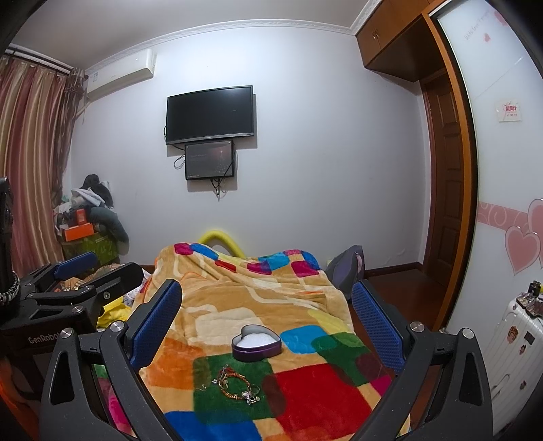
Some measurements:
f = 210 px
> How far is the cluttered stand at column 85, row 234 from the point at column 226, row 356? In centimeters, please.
163.0 cm
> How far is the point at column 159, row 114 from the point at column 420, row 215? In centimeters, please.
269.8 cm
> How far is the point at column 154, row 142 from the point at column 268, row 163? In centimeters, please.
101.7 cm
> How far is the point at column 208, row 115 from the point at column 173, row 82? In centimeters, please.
56.2 cm
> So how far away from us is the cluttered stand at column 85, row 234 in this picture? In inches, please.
48.6 in
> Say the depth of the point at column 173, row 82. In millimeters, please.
1435 mm
